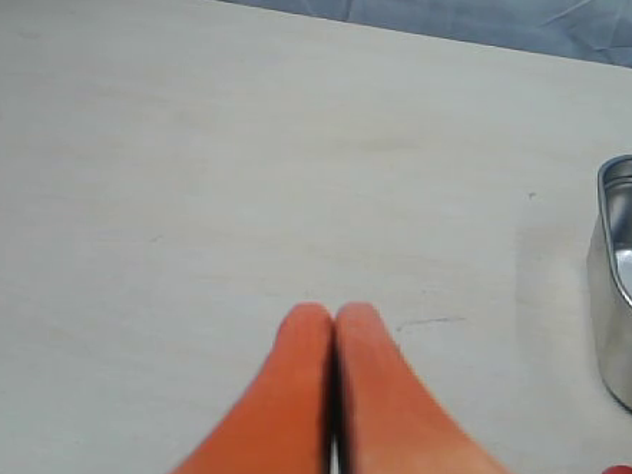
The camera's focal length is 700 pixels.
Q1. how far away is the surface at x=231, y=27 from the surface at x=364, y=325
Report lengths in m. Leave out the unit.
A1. 0.554

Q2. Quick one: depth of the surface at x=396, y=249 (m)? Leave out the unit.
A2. 0.411

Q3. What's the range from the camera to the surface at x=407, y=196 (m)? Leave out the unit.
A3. 0.451

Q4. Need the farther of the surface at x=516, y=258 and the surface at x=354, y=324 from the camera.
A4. surface at x=516, y=258

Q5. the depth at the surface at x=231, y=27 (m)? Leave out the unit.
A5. 0.618

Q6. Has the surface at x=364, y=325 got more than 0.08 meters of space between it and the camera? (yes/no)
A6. yes

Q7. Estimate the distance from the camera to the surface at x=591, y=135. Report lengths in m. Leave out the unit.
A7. 0.529

